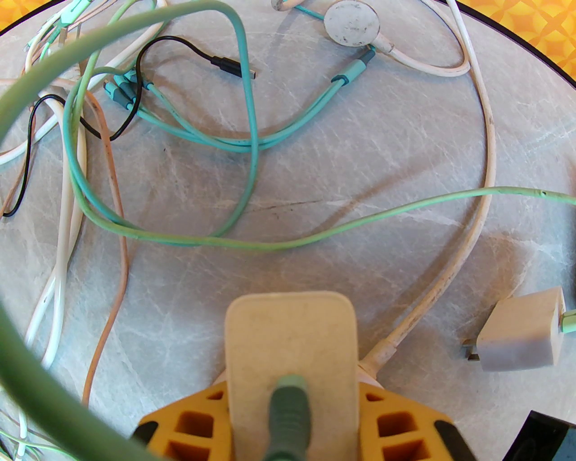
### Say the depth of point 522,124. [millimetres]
183

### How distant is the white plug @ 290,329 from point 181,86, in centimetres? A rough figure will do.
16

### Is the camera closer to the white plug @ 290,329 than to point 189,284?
yes

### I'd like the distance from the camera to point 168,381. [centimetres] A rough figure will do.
14

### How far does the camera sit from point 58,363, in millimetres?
132

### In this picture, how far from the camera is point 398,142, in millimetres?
166

